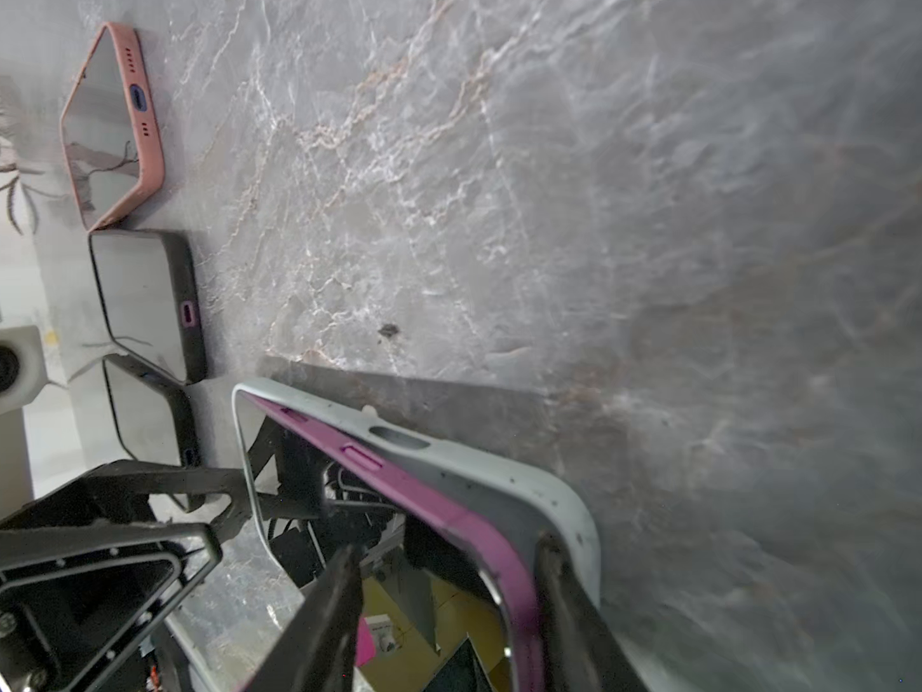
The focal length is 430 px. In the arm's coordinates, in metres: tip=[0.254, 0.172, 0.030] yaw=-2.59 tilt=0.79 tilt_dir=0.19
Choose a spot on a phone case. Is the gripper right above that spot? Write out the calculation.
Phone case: at (477, 476)
Where the gripper would land: (493, 526)
Offset right in the picture ≈ 0.002 m
Offset up in the picture ≈ 0.018 m
Picture right, in the arm's axes = (cos(yaw), sin(yaw)) = (cos(-2.59), sin(-2.59)) = (-0.852, -0.524)
Picture up, in the arm's axes = (-sin(yaw), cos(yaw)) = (0.524, -0.852)
Move = offset right * picture right + offset up * picture up = 0.002 * (-0.852, -0.524) + 0.018 * (0.524, -0.852) = (0.008, -0.016) m
Target = tip + move = (0.254, 0.172) + (0.008, -0.016) = (0.262, 0.156) m
Length of the move = sqrt(0.008^2 + (-0.016)^2) = 0.018 m
Lined up (within 0.02 m)? 0.018 < 0.02, so yes
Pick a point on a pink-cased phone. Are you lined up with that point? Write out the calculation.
Pink-cased phone: at (115, 126)
Where the gripper would land: (493, 526)
Offset right in the picture ≈ -0.231 m
Offset up in the picture ≈ 0.117 m
Picture right, in the arm's axes = (cos(yaw), sin(yaw)) = (cos(-2.59), sin(-2.59)) = (-0.852, -0.524)
Picture up, in the arm's axes = (-sin(yaw), cos(yaw)) = (0.524, -0.852)
Move = offset right * picture right + offset up * picture up = -0.231 * (-0.852, -0.524) + 0.117 * (0.524, -0.852) = (0.258, 0.021) m
Target = tip + move = (0.254, 0.172) + (0.258, 0.021) = (0.512, 0.193) m
Length of the move = sqrt(0.258^2 + 0.021^2) = 0.259 m
Lined up (within 0.02 m)? 0.259 >= 0.02, so no
